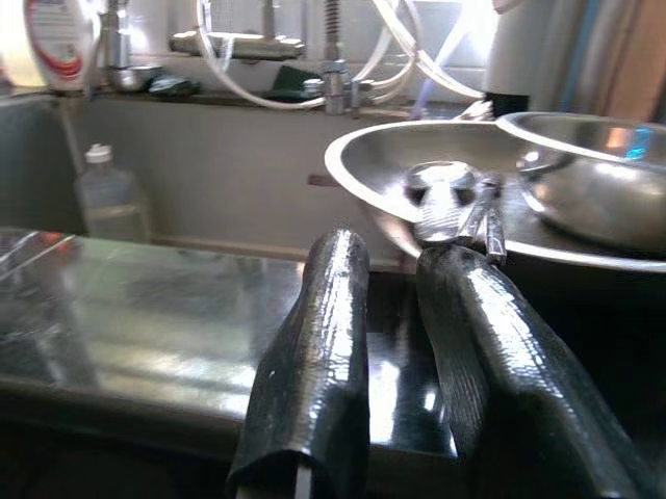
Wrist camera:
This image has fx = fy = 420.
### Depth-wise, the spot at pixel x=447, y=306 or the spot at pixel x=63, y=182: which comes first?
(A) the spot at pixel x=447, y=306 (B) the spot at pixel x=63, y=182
A

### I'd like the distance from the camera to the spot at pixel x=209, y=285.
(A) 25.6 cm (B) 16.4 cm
B

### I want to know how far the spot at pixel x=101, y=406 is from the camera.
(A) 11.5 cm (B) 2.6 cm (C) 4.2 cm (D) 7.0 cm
A

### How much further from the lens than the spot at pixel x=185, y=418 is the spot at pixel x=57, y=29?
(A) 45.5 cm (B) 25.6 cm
A

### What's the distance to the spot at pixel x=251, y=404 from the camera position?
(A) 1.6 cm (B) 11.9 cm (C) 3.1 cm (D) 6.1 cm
D

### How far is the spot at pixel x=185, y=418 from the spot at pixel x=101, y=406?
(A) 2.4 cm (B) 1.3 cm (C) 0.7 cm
A

